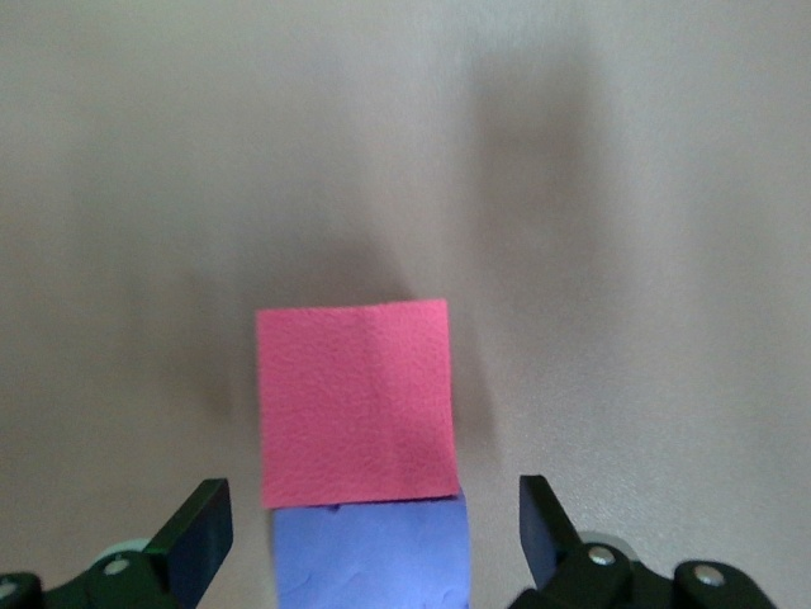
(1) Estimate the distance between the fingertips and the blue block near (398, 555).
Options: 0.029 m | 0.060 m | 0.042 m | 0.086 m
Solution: 0.029 m
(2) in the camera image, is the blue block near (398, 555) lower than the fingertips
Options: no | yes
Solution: yes
